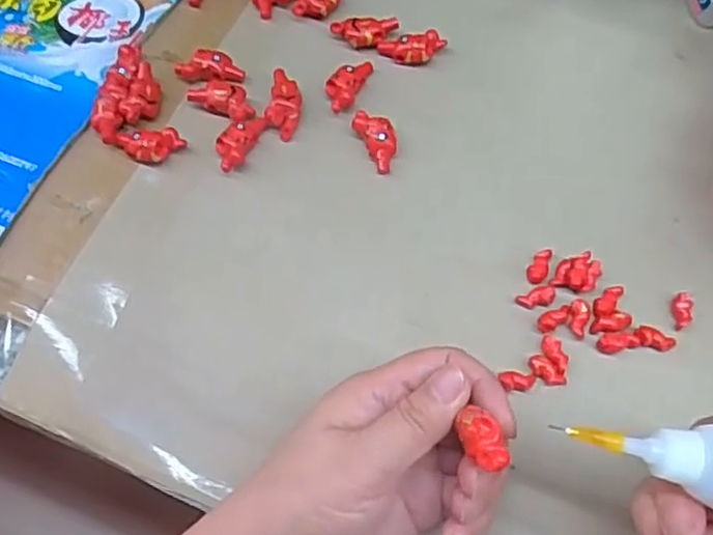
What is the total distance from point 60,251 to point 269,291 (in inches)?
4.40

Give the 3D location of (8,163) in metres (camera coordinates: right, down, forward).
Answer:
(-0.188, -0.056, 0.376)

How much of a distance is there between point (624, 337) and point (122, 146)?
27.3 cm

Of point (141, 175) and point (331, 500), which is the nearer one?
point (331, 500)

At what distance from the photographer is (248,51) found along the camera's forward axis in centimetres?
41.5

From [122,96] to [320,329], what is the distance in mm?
174

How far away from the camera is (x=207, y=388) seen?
1.076ft

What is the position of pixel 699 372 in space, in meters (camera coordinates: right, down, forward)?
(0.155, 0.048, 0.314)

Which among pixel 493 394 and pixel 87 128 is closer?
pixel 493 394

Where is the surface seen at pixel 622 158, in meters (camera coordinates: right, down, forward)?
(0.143, -0.059, 0.373)

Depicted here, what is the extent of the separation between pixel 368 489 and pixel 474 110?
227 millimetres

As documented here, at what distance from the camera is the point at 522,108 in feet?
1.271

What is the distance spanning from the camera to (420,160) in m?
0.373

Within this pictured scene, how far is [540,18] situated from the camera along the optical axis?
418mm

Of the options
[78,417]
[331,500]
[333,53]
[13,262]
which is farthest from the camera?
[333,53]

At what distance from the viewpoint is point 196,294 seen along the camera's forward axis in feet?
1.134

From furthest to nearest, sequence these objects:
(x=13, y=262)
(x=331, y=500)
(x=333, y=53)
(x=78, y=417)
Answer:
(x=333, y=53), (x=13, y=262), (x=78, y=417), (x=331, y=500)

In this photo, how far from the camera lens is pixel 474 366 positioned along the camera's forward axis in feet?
0.875

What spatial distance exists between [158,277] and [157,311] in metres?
0.019

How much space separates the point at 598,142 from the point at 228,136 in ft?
0.657

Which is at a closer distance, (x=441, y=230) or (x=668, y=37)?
(x=441, y=230)

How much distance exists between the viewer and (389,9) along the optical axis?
0.420m

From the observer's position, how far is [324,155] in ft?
1.246
